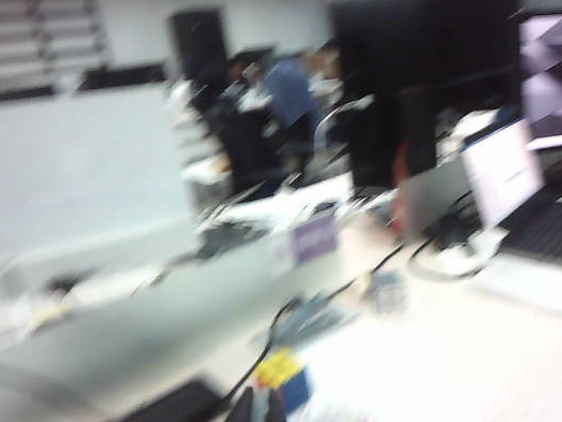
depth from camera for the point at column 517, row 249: 99.7 centimeters
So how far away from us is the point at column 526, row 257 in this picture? 98.3 centimeters
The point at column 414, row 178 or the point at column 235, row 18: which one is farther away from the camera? the point at column 235, row 18
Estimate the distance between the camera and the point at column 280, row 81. 355.4 centimeters
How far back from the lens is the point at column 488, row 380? 68.0 centimeters
